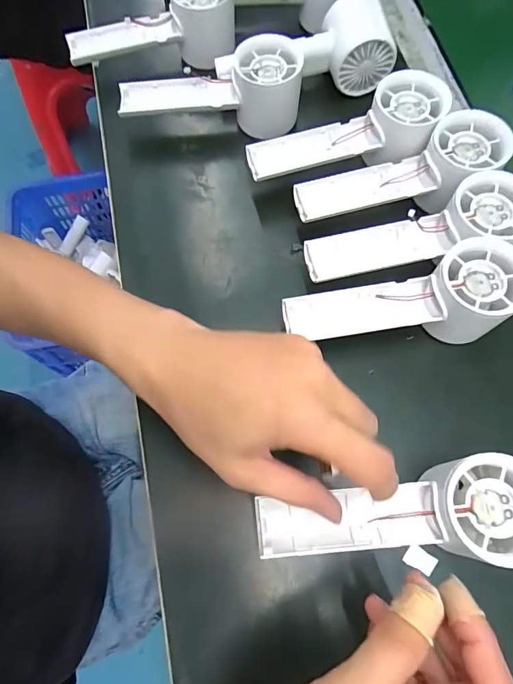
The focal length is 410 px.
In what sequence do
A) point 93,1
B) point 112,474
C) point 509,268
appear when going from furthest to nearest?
point 93,1 > point 112,474 > point 509,268

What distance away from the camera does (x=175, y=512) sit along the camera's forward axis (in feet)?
0.884

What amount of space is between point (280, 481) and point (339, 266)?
175 millimetres

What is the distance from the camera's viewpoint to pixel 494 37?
64.4cm

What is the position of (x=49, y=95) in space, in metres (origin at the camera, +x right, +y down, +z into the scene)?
(-0.484, -0.565, 0.964)

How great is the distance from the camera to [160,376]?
202mm

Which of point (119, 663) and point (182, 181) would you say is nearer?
point (182, 181)

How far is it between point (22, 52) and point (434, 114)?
2.632ft

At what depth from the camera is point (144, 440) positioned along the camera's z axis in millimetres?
284

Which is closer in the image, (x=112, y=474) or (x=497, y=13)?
(x=112, y=474)

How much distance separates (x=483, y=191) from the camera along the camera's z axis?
0.306m

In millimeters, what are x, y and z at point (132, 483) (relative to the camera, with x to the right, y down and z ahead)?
(-134, 153, 424)

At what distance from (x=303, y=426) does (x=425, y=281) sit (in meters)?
0.175

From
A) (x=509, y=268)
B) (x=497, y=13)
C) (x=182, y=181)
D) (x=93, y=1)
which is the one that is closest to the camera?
(x=509, y=268)

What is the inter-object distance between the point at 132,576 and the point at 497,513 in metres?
0.322

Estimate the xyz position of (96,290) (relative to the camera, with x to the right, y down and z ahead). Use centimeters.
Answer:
(-10.0, -3.1, 25.3)

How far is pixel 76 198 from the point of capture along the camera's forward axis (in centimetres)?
99.3

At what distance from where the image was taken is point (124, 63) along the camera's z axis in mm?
418

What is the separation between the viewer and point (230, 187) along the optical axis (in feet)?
1.210

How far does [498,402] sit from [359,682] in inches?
8.40

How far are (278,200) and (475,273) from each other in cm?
17.4

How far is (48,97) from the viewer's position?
38.07 inches

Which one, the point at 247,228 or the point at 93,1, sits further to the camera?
the point at 93,1
